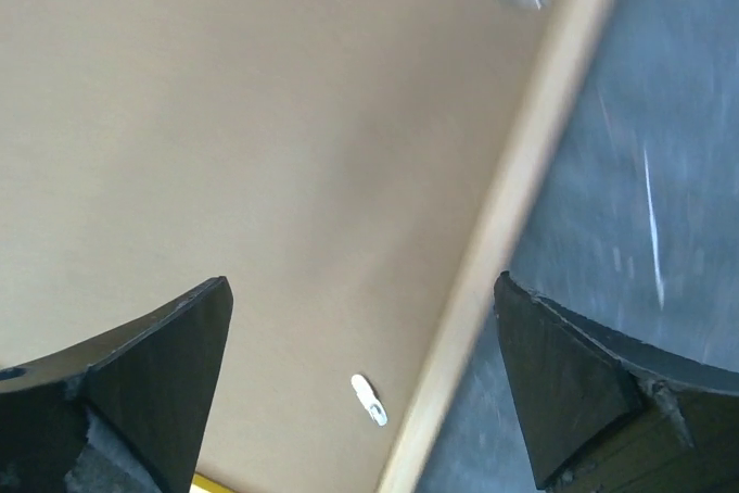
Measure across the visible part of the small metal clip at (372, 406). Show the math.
Real size: about 3.1 cm
Opposite edges: (355, 373), (383, 426)
Apparent size = sqrt((383 - 355)^2 + (426 - 373)^2) = 60 px
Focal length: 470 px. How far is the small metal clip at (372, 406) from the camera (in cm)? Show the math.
Distance = focal length * real size / apparent size = 470 * 3.1 / 60 = 24.3 cm
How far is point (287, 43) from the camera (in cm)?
23.4
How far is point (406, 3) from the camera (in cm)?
22.3
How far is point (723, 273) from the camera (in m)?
0.211
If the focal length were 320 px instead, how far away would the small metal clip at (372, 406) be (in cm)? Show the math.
Distance = focal length * real size / apparent size = 320 * 3.1 / 60 = 16.5 cm
